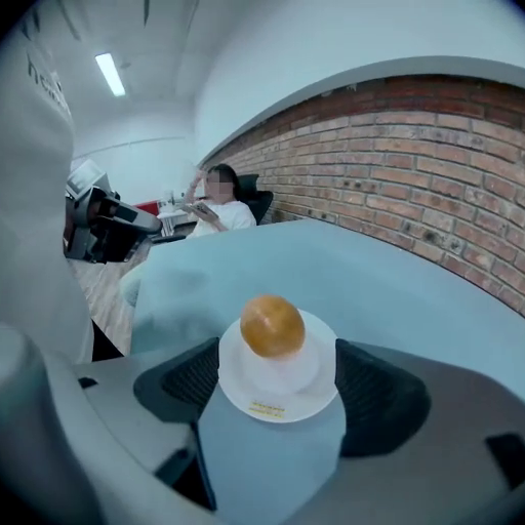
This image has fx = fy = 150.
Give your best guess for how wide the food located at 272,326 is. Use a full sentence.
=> To fit around the food located at 272,326, the fingers should spread 0.065 m.
